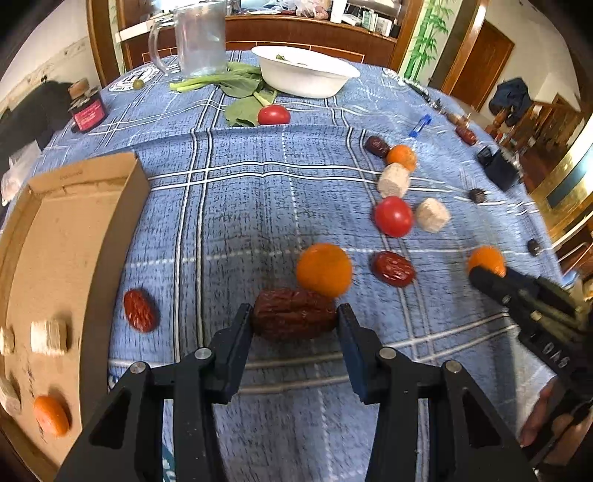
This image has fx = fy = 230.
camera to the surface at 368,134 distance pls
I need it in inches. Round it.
approx. 9 in
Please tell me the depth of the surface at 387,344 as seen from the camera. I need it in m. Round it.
approx. 0.13 m
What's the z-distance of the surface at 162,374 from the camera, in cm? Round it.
approx. 6 cm
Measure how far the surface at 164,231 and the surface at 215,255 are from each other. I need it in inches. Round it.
approx. 2 in
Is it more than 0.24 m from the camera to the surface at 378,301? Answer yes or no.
no
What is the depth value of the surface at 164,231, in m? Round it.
approx. 0.15 m
